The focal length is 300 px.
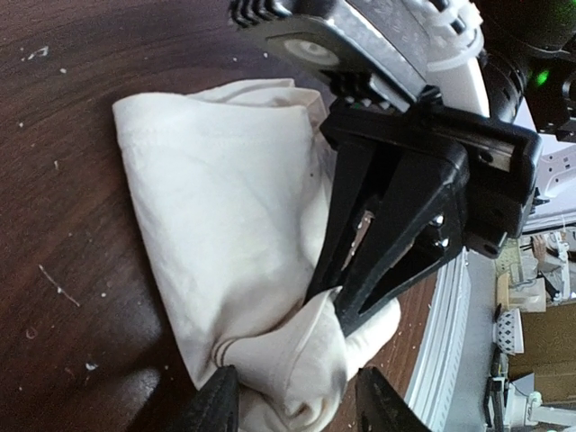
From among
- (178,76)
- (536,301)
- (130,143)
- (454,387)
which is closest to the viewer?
(130,143)

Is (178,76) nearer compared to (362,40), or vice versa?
(362,40)

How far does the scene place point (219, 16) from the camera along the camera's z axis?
0.467 feet

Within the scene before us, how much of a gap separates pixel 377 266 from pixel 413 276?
0.103 feet

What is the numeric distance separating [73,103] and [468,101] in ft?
0.48

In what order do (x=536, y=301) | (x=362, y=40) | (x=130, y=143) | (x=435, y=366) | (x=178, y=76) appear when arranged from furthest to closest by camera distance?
(x=536, y=301) → (x=435, y=366) → (x=178, y=76) → (x=130, y=143) → (x=362, y=40)

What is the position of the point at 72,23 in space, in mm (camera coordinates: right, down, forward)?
(-92, -83, 82)

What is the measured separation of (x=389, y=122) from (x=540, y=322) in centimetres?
304.0

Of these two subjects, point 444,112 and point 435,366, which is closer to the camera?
point 444,112

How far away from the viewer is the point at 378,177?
4.77 inches

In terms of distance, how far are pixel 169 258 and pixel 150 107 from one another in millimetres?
55

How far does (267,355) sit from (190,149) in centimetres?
8.1

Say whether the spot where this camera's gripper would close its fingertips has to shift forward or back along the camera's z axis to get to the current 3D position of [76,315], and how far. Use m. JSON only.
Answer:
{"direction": "back", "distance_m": 0.018}

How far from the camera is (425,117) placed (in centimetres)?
10.9

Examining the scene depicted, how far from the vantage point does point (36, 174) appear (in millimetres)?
72

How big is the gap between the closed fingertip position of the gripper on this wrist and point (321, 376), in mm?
8

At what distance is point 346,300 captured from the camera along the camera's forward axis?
113mm

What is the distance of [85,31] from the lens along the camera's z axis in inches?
3.40

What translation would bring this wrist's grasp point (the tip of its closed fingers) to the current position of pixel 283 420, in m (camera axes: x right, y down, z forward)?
(-0.005, 0.019, 0.000)

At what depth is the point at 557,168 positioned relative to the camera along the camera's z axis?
0.32m

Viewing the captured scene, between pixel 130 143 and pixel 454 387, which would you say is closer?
pixel 130 143

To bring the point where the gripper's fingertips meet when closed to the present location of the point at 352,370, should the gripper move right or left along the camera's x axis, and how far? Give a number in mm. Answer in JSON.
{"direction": "right", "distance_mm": 23}

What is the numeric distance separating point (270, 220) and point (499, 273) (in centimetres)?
86.3

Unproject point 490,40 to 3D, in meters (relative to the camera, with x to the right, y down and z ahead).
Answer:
(0.102, -0.097, 0.116)

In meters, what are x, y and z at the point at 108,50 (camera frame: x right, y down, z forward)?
(-0.078, -0.072, 0.094)

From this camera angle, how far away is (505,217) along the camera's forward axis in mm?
106

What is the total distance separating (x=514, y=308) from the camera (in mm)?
608
